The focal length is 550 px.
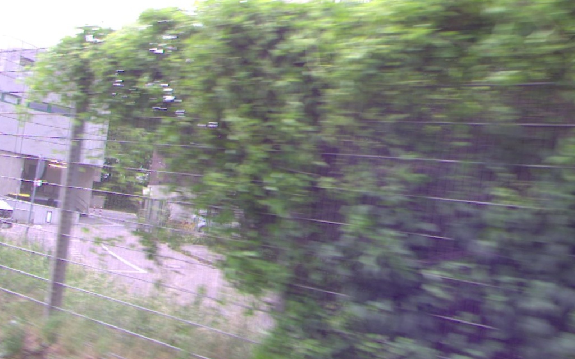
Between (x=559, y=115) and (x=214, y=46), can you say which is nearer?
(x=559, y=115)

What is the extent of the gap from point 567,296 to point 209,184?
227 centimetres

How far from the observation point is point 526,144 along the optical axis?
2617 millimetres

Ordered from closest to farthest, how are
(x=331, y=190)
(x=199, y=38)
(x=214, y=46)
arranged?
(x=331, y=190) < (x=214, y=46) < (x=199, y=38)

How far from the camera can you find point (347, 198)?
3291 millimetres

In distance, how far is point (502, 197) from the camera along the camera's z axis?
2542mm

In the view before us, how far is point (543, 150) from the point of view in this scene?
2.61 metres

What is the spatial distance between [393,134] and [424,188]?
351 millimetres

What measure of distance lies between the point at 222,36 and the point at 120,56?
1396 mm

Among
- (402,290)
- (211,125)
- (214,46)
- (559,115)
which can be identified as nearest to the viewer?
(559,115)

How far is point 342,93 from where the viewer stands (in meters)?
3.11

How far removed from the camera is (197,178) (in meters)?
4.01

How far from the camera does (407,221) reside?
9.44ft

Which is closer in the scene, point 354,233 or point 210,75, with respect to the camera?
point 354,233

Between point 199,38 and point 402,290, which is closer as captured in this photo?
point 402,290

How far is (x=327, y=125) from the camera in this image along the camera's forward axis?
3.33 m

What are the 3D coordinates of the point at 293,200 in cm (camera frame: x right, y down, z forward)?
(4, 12, 344)

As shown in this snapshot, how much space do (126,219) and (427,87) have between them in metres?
2.64

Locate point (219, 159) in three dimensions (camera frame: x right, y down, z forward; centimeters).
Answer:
(-43, -12, 379)

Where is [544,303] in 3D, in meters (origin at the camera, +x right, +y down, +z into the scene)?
(1.09, 0.51, 2.20)

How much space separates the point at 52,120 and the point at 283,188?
9.47ft

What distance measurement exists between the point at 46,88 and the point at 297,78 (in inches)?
120

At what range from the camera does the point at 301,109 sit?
3.44 meters
